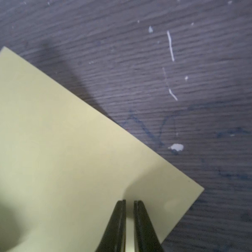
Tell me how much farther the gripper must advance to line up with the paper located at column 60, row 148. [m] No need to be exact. Roughly 0.02 metres.
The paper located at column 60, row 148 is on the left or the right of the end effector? My answer: left.
